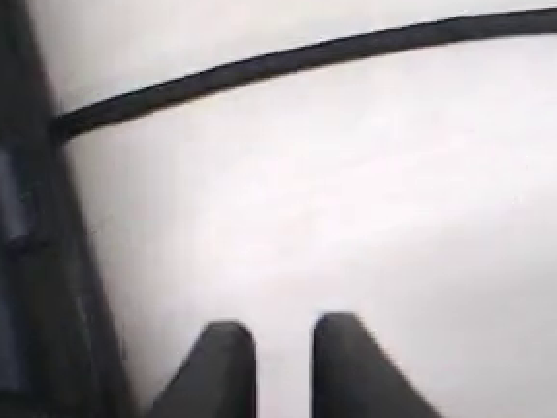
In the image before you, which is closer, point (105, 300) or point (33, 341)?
point (33, 341)

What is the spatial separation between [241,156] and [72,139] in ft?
0.178

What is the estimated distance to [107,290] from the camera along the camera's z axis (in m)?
0.289

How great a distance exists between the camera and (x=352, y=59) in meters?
0.278

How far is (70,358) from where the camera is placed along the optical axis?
243 millimetres

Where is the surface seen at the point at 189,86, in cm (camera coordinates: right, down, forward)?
(-2.7, -3.7, 28.5)

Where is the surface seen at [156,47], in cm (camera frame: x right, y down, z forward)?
(-3.8, -4.9, 29.0)

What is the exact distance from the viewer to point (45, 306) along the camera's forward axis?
0.239 meters

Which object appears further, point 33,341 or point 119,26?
point 119,26

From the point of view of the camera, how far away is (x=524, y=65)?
269 mm

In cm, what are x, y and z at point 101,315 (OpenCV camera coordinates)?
(-5.0, 3.0, 27.1)

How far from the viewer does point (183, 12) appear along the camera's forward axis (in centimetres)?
28.9

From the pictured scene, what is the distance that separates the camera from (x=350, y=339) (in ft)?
0.354

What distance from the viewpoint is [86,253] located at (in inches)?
10.90

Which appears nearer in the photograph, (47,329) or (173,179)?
(47,329)

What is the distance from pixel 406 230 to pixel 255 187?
0.150 feet

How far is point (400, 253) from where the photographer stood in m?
0.273

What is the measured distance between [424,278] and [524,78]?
0.063 metres

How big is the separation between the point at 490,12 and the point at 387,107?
0.039 metres

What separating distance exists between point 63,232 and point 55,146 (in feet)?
0.106

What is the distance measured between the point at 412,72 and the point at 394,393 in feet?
0.626
